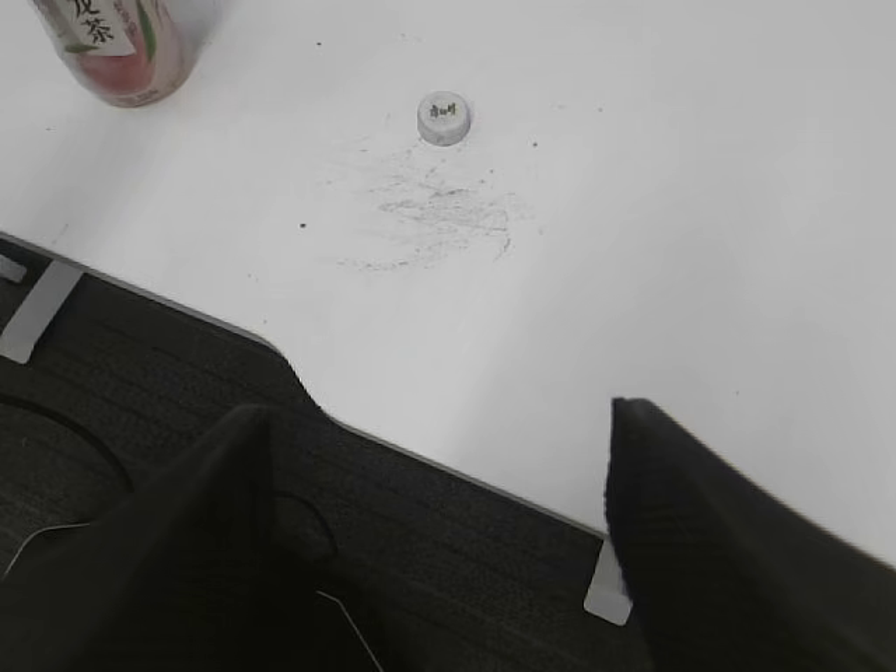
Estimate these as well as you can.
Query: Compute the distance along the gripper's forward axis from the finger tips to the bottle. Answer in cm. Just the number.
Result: 29.9
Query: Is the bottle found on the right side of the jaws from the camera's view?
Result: No.
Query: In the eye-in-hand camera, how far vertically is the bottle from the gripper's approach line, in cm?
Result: 4.6 up
